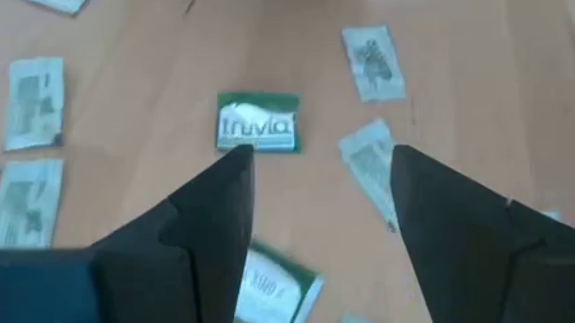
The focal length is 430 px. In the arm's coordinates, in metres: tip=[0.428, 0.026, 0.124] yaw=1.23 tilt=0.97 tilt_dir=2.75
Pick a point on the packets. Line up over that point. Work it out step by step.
Packets: pixel (258, 124)
Spot straight below the gripper: (280, 283)
Error right in the picture ≈ -0.015 m
Error up in the picture ≈ 0.089 m
Picture right, in the arm's axes = (cos(yaw), sin(yaw)) = (cos(1.23), sin(1.23)) = (0.334, 0.942)
Picture up, in the arm's axes = (-sin(yaw), cos(yaw)) = (-0.942, 0.334)
Move = error right × picture right + error up × picture up = -0.015 × (0.334, 0.942) + 0.089 × (-0.942, 0.334) = (-0.089, 0.016) m
Target = tip + move = (0.428, 0.026) + (-0.089, 0.016) = (0.339, 0.042) m
Distance to move = √((-0.089)² + 0.016²) = 0.090 m
Lined up before moving (within 0.02 m)? 0.090 ≥ 0.02, so no
